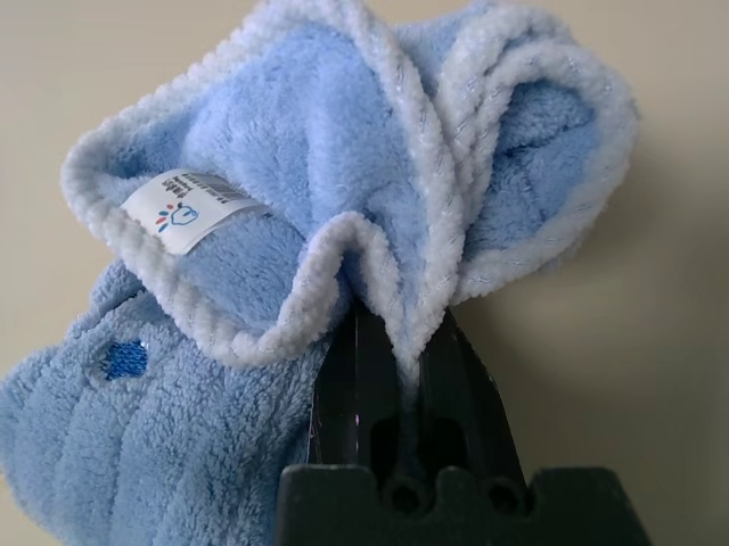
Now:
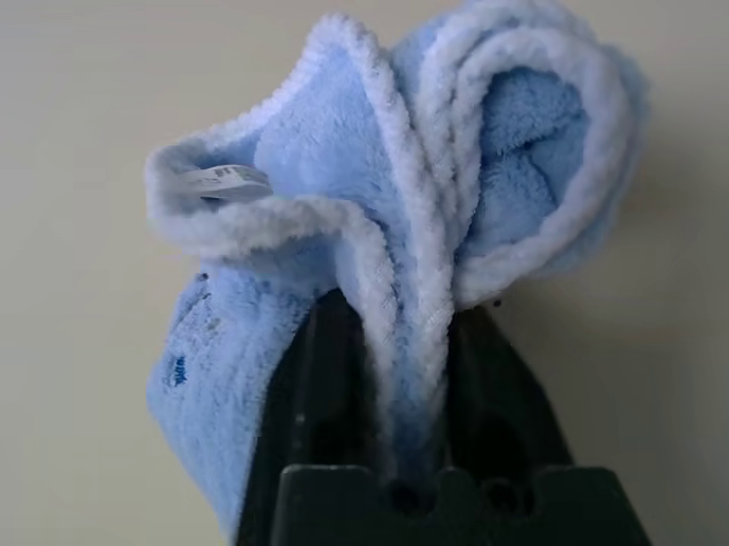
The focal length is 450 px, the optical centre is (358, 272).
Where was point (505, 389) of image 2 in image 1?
on the gripper
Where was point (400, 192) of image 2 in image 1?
moved
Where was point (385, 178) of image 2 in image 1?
moved
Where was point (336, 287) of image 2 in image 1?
moved
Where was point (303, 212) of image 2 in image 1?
moved
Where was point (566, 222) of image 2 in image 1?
moved
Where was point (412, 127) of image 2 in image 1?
moved
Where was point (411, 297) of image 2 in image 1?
moved
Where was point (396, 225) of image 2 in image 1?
moved
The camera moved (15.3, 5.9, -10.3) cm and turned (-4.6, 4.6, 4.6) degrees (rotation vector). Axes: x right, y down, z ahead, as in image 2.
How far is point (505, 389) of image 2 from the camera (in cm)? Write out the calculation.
Same point in image 1: it moves with the camera, so can't triangulate
Depth by eye ≈ 8.0 cm
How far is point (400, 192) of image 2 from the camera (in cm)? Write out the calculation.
Same point in image 1: it moved, so can't triangulate
Depth by eye ≈ 9.4 cm
